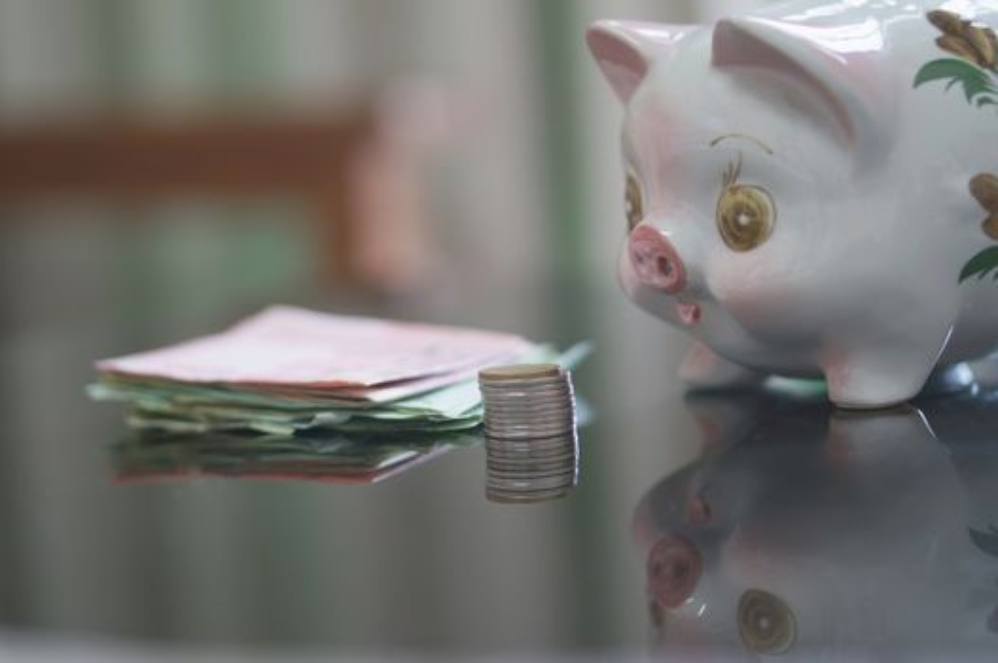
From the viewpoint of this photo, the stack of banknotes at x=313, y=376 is 70.3 centimetres away.
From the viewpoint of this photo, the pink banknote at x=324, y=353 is 75.2 centimetres away.
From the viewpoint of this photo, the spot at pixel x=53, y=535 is 62.2 centimetres away.
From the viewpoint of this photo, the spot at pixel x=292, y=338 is 78.2 centimetres away.
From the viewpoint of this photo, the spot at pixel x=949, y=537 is 55.9 centimetres away.
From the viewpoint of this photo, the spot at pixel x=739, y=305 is 65.6 centimetres away.
